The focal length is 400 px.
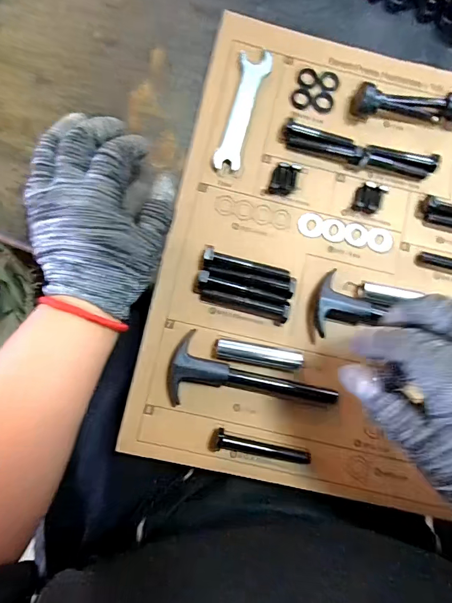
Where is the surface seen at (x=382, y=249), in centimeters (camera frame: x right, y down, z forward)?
(13.3, -4.4, 33.7)

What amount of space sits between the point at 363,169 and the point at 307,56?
112 mm

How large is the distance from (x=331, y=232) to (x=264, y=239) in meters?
0.058

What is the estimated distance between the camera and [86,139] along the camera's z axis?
0.275 m

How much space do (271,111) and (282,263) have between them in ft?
0.437

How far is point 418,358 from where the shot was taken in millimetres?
207

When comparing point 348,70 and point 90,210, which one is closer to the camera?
point 90,210

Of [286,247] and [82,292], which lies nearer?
[82,292]

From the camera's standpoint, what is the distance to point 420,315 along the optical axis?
22.7cm

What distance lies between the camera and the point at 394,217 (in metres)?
0.342

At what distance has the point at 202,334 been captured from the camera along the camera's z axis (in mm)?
313

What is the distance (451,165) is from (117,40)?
1.033 feet

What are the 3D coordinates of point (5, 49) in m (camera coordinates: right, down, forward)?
(-0.187, -0.214, 0.338)

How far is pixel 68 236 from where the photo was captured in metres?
0.267

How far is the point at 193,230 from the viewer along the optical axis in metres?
0.326

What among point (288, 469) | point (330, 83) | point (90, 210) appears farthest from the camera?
point (330, 83)

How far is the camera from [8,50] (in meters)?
0.338

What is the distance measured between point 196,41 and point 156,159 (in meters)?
0.112

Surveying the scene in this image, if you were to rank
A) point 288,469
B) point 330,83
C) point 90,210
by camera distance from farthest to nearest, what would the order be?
point 330,83, point 288,469, point 90,210

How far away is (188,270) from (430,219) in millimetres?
211

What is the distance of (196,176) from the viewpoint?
0.330 m

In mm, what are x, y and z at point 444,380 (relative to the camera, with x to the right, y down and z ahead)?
(109, 40, 199)
